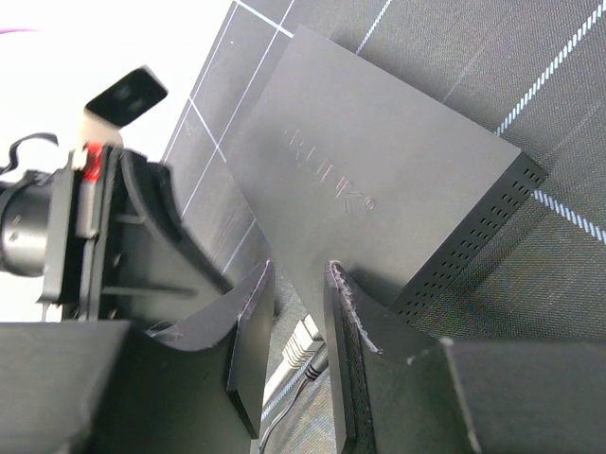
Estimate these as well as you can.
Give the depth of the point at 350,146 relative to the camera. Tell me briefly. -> Roughly 16.1 centimetres from the viewpoint.
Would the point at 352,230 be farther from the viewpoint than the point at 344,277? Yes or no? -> Yes
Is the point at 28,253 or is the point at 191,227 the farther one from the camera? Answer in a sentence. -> The point at 191,227 is further away.
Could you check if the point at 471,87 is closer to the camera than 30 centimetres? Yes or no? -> Yes
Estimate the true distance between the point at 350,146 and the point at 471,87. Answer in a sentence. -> I'd say 5.4 centimetres.
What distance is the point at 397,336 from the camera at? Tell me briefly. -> Approximately 7.6 centimetres.
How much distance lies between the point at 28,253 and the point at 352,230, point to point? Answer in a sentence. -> That's roughly 17.1 centimetres.
